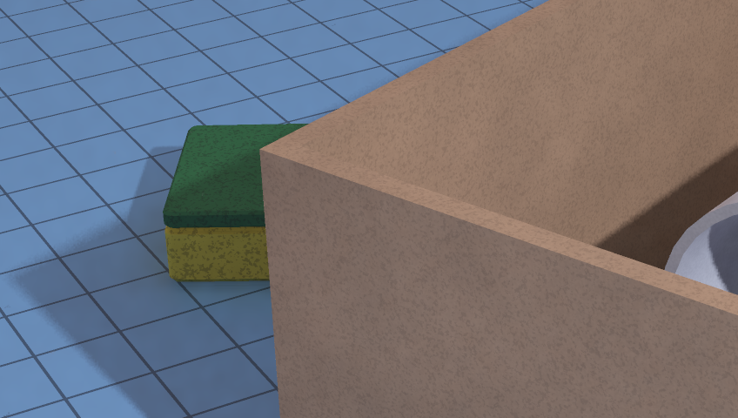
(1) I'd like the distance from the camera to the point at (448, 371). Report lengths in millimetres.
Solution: approximately 431 millimeters
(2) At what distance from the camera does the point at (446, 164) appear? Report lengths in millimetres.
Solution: approximately 493 millimeters
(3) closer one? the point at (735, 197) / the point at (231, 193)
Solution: the point at (735, 197)
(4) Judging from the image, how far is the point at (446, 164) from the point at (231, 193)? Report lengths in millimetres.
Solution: approximately 155 millimeters
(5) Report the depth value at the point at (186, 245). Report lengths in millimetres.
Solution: approximately 627 millimeters
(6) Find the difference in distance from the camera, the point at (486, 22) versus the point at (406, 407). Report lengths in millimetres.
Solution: approximately 382 millimeters
